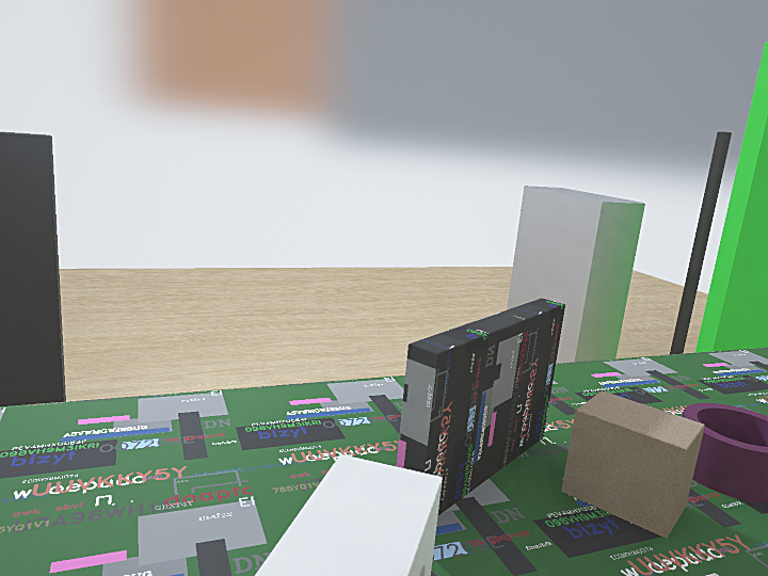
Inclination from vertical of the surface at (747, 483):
0 deg
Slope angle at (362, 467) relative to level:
0 deg
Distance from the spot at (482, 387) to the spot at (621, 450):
12.1 cm
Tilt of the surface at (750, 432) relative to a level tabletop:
90 deg
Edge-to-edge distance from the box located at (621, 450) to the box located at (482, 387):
5.4 cm
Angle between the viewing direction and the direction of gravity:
76 deg
